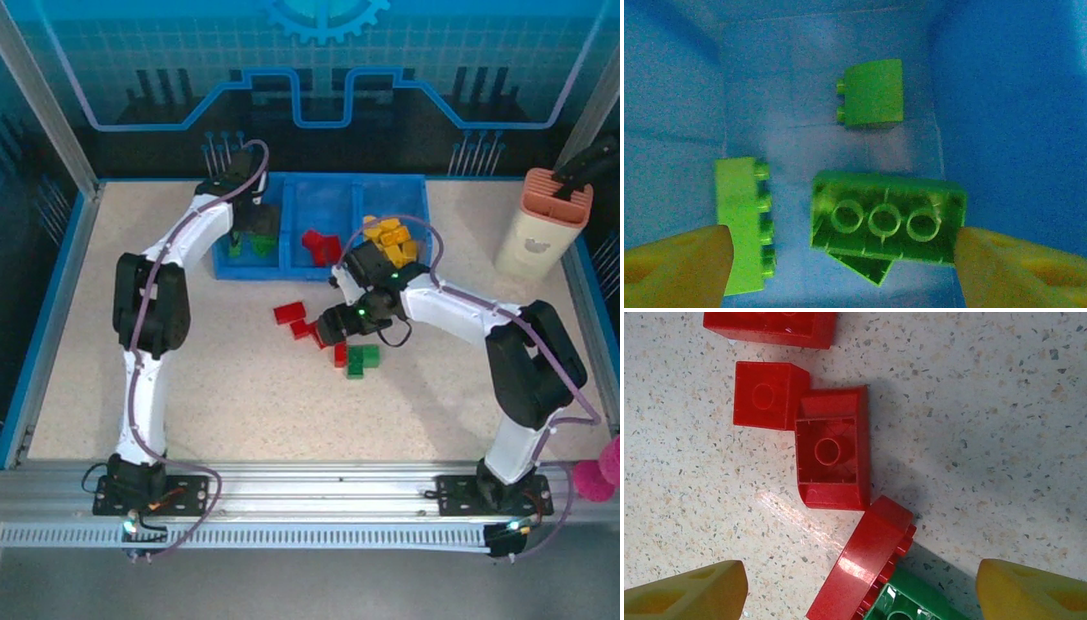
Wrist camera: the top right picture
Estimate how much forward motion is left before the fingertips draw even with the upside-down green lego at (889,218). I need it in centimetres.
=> 3 cm
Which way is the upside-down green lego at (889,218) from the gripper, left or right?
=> Right
